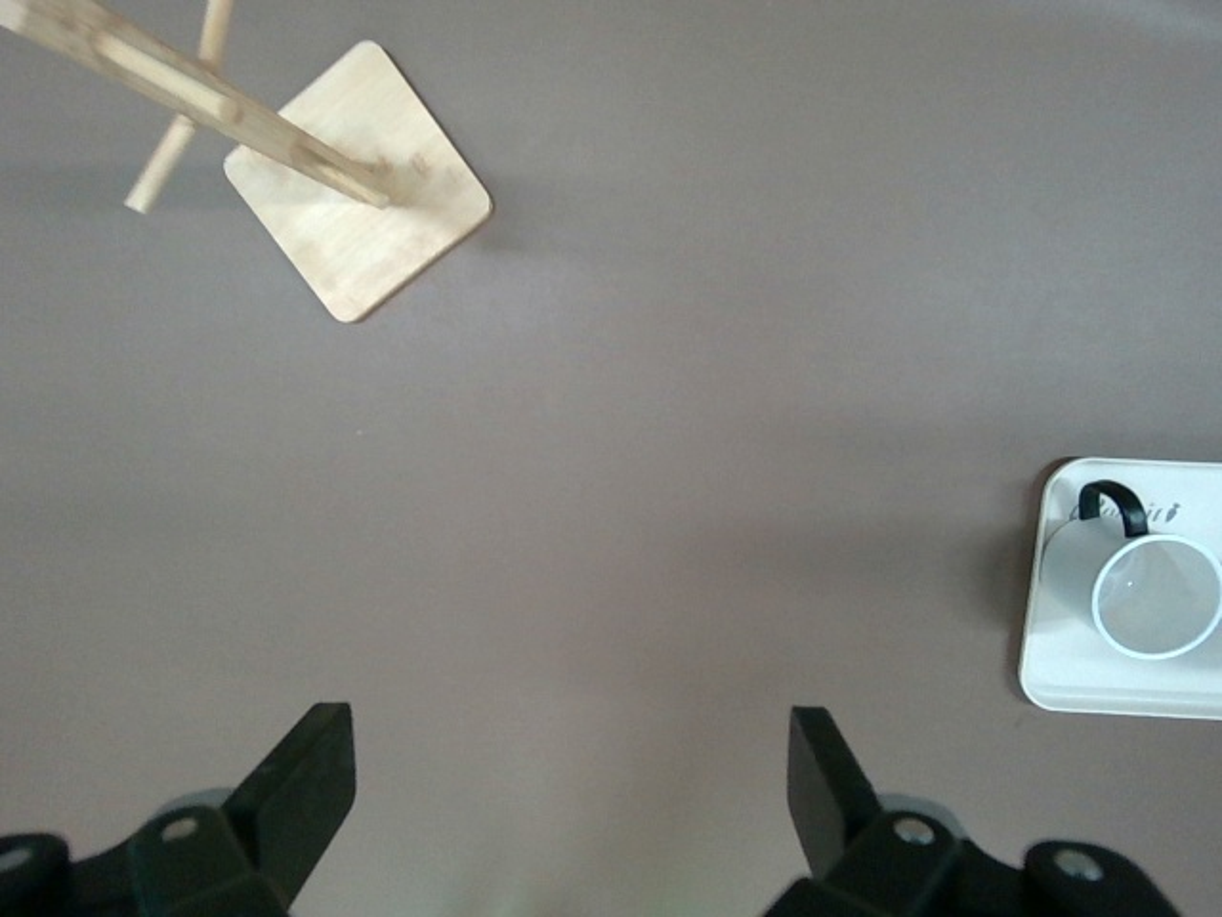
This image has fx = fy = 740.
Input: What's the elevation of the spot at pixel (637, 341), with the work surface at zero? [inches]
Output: 0.0 inches.
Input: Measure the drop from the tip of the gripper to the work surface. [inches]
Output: 18.1 inches.
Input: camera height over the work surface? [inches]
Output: 24.1 inches.
